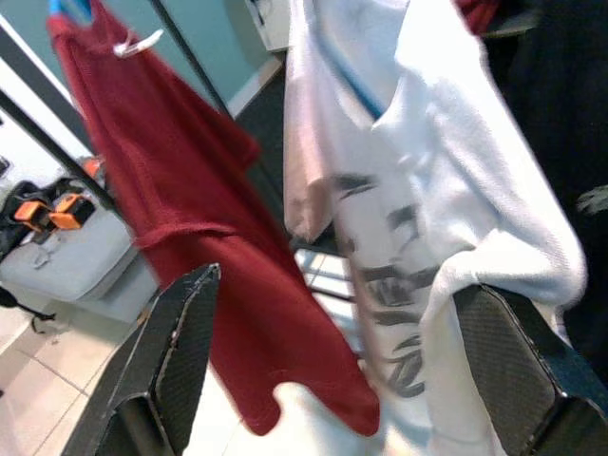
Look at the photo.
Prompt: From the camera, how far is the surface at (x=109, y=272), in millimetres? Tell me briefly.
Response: Seen from the camera, the surface at (x=109, y=272) lies at a depth of 897 millimetres.

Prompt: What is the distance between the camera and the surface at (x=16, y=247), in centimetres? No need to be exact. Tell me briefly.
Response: The camera is separated from the surface at (x=16, y=247) by 105 centimetres.

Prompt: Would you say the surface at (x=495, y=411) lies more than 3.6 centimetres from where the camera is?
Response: Yes.

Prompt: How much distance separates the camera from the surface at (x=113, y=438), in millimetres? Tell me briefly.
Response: The surface at (x=113, y=438) is at a depth of 61 millimetres.

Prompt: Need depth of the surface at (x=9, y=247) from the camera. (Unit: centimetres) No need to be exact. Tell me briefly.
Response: From where the picture was taken, the surface at (x=9, y=247) is about 103 centimetres away.

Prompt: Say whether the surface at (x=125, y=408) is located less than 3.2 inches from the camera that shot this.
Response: Yes.

